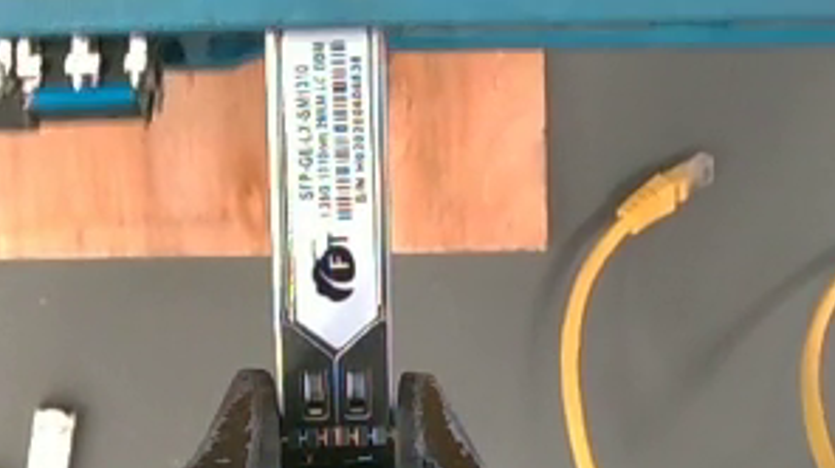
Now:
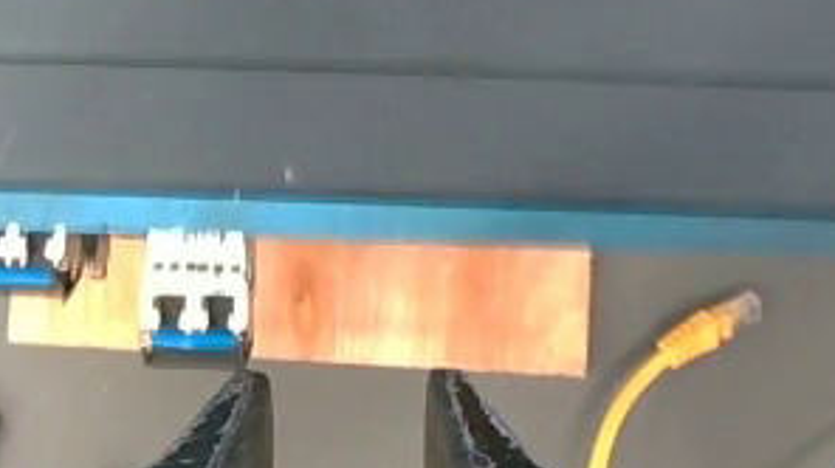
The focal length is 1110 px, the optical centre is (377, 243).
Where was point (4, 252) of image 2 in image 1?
[73, 68]
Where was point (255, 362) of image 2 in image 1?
[205, 261]
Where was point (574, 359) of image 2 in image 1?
[534, 233]
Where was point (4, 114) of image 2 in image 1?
out of view
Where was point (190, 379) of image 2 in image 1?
[136, 284]
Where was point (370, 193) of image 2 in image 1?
out of view
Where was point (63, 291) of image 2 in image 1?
[145, 113]
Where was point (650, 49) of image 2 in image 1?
out of view
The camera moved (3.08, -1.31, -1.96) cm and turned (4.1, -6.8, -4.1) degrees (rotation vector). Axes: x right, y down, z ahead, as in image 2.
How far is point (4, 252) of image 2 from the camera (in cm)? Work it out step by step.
Match in image 1: (73, 68)
Lens distortion: small
Without the rotation = (73, 68) rotated by (-4.1, 6.8, 4.1) degrees = (223, 136)
Shift in x = 223 - 4 = 219 px
Pixels from centre = 223 - 377 = -154 px
Depth = (focal length · move right - pixels from centre · move ahead) / shift = (1110 · 3.08 - (-154) · (-1.96)) / 219 = (3418.8 - 301.84) / 219 = 3116.96 / 219 = 14.2 cm
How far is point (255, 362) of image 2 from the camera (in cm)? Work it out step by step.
Match in image 1: (205, 261)
Lens distortion: small
Without the rotation = (205, 261) rotated by (-4.1, 6.8, 4.1) degrees = (334, 332)
Shift in x = 334 - 255 = 79 px
Pixels from centre = 334 - 377 = -43 px
Depth = (focal length · move right - pixels from centre · move ahead) / shift = (1110 · 3.08 - (-43) · (-1.96)) / 79 = (3418.8 - 84.28) / 79 = 3334.52 / 79 = 42.2 cm
